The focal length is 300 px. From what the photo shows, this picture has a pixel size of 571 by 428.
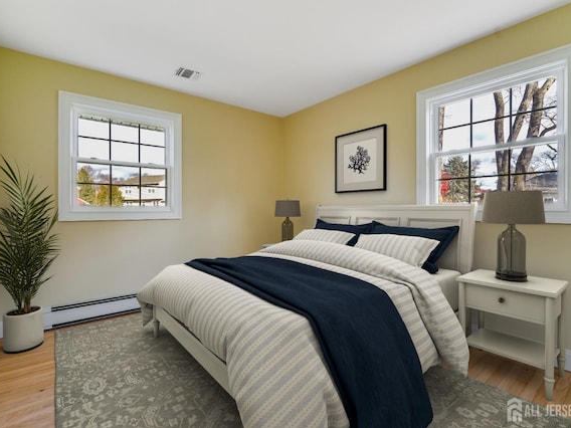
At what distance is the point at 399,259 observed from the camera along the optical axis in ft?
7.76

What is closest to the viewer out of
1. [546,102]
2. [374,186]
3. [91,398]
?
[91,398]

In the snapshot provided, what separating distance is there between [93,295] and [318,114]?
3435 mm

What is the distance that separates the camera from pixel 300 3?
7.05 feet

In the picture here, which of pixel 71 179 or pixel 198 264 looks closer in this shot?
pixel 198 264

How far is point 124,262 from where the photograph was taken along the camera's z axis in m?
3.39

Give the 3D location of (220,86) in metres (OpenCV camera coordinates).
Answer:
(-0.76, -1.50, 3.59)

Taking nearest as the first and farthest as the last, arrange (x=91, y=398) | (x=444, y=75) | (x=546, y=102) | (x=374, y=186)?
(x=91, y=398) < (x=546, y=102) < (x=444, y=75) < (x=374, y=186)

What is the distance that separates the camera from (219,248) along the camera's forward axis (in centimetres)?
410

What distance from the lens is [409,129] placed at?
308cm

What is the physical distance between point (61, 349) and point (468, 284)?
10.6 ft

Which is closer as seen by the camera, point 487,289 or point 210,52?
point 487,289

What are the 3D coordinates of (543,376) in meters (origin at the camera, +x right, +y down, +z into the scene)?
(1.76, 1.11, 2.02)

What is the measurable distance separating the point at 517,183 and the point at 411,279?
1371 millimetres

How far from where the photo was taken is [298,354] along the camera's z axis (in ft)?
4.16

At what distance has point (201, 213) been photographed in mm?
3927

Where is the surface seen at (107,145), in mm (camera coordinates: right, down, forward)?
(-1964, -758, 3378)

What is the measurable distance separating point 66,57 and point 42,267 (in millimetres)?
1994

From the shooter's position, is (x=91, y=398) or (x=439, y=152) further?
(x=439, y=152)

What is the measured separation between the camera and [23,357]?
7.93 feet

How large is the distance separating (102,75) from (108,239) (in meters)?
1.73

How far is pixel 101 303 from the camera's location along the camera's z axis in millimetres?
3224

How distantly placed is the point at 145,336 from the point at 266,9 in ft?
9.38
